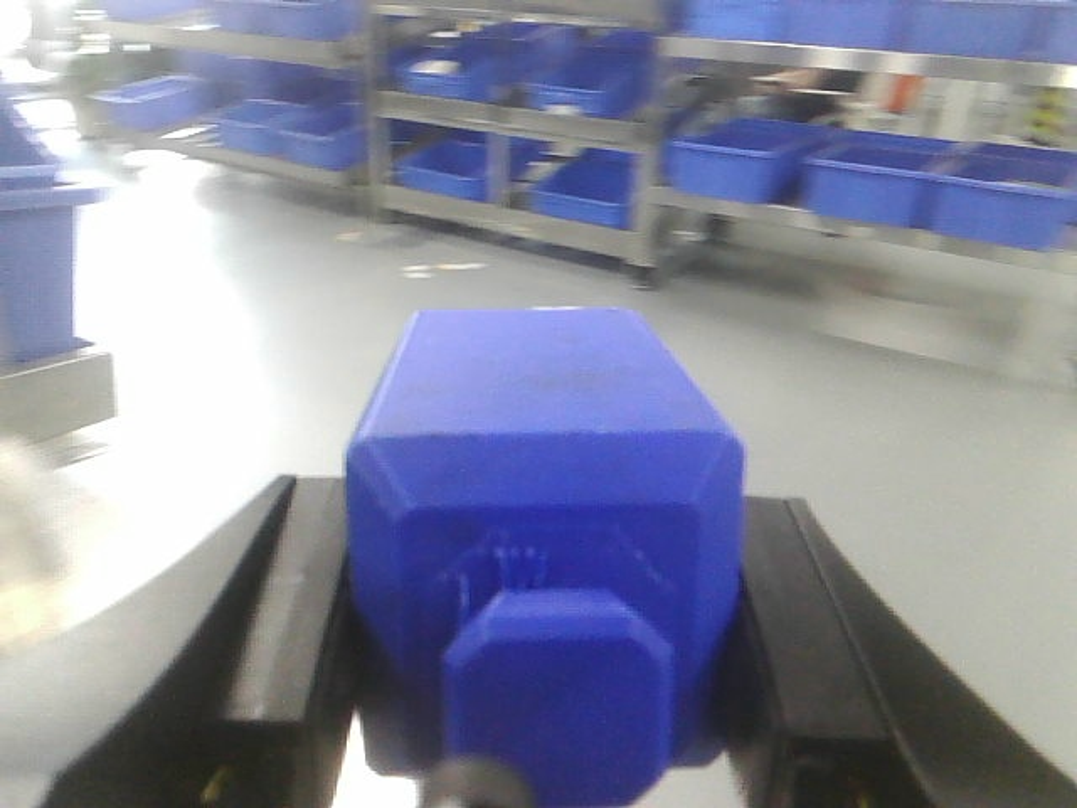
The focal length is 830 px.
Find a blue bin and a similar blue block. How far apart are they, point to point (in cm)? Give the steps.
Blue bin: at (742, 160), depth ≈ 274.4 cm
Similar blue block: at (544, 472), depth ≈ 8.5 cm
Difference across the image ≈ 100.4 cm
Depth difference = 274.4 - 8.5 = 265.9 cm
Straight-line distance = √(difference across the image² + depth difference²) = √(100.4² + 265.9²) = 284.2 cm
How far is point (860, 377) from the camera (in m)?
2.387
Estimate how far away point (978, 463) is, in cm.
200.3
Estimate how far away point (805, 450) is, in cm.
204.6
